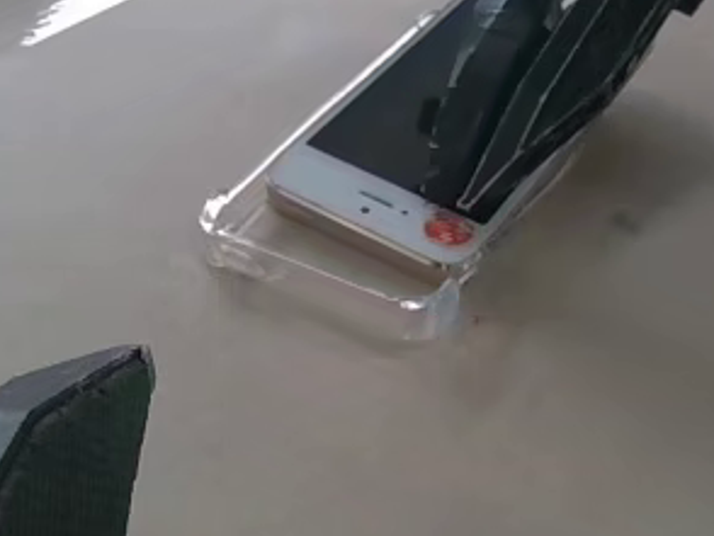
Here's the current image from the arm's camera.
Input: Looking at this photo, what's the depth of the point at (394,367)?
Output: Approximately 18.9 centimetres
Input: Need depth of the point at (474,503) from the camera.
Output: Approximately 16.5 centimetres
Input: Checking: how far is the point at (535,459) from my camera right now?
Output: Approximately 17.2 centimetres
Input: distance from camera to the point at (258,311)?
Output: Approximately 19.8 centimetres
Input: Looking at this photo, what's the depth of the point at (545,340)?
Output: Approximately 19.5 centimetres
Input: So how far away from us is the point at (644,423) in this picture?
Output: Approximately 18.0 centimetres
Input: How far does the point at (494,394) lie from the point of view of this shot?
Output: Approximately 18.4 centimetres
